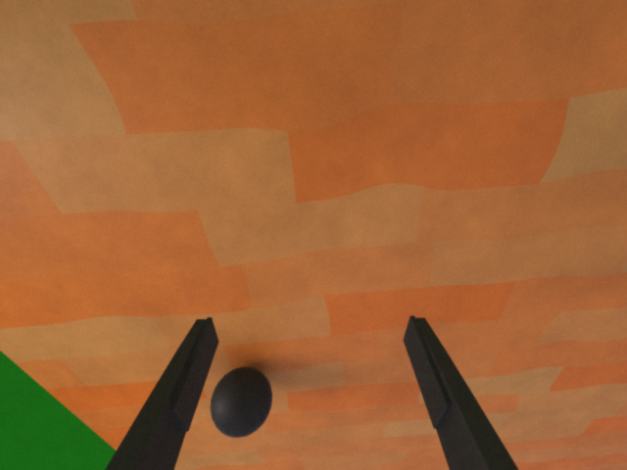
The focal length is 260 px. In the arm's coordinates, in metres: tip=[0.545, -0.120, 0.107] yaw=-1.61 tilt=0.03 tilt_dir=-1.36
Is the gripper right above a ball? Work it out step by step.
Ball: pixel (241, 401)
Where the gripper would land: (307, 239)
Error right in the image ≈ -0.059 m
Error up in the image ≈ -0.137 m
Image right, in the arm's axes = (cos(yaw), sin(yaw)) = (cos(-1.61), sin(-1.61)) = (-0.039, -0.999)
Image up, in the arm's axes = (-sin(yaw), cos(yaw)) = (0.999, -0.039)
Move = error right × image right + error up × image up = -0.059 × (-0.039, -0.999) + (-0.137) × (0.999, -0.039) = (-0.135, 0.064) m
New position = tip + move = (0.545, -0.120) + (-0.135, 0.064) = (0.410, -0.056) m
Distance to move = √((-0.135)² + 0.064²) = 0.149 m
Lined up (within 0.02 m)? 0.149 ≥ 0.02, so no
